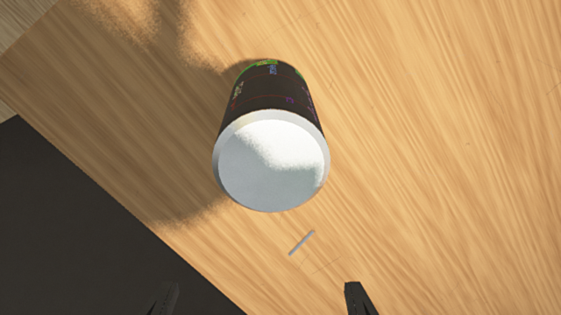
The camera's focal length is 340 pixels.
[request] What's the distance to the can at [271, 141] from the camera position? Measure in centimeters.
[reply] 18.0 centimeters.
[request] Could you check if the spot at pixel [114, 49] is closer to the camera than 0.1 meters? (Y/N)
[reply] N
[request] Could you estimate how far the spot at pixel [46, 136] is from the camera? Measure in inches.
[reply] 12.1 inches, roughly.
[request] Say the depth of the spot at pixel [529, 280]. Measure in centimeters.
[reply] I'd estimate 41.3 centimeters.
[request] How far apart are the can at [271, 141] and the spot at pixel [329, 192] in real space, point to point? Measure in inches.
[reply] They're about 7.0 inches apart.
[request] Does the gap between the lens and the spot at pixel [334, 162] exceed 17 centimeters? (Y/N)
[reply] Y
